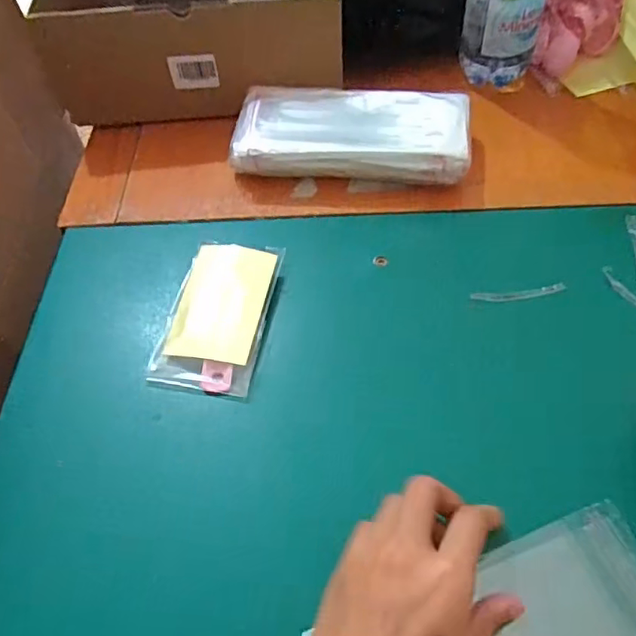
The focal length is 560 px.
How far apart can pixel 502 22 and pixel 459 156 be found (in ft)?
0.448

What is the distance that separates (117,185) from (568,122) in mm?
406

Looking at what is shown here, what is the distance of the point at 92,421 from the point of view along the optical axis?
1.205 ft

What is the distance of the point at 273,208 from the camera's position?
461 millimetres

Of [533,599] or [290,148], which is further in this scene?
[290,148]

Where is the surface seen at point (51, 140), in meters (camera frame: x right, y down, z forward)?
(-0.263, -0.175, 0.556)

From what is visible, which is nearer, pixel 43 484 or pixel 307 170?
pixel 43 484

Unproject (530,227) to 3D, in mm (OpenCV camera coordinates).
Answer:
(164, -70, 435)

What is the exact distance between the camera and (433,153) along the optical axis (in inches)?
17.09

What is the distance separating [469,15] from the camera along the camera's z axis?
1.612ft

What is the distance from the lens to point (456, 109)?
0.456 m

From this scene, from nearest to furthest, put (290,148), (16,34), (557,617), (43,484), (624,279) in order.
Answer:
1. (557,617)
2. (43,484)
3. (624,279)
4. (290,148)
5. (16,34)

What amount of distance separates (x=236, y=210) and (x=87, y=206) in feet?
0.430

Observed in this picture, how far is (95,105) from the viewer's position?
0.532m

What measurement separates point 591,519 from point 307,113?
355 millimetres

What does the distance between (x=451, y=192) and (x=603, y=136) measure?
0.527 feet

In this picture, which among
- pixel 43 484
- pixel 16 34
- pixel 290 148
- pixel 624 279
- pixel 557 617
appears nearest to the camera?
pixel 557 617

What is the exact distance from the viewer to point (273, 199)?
18.27 inches

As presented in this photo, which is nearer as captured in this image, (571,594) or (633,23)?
(571,594)

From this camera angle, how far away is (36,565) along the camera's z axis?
0.330 metres

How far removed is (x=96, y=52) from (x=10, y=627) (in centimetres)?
45.5

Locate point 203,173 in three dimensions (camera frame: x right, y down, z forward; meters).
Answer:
(-0.099, -0.124, 0.484)

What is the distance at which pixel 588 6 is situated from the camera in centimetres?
51.4
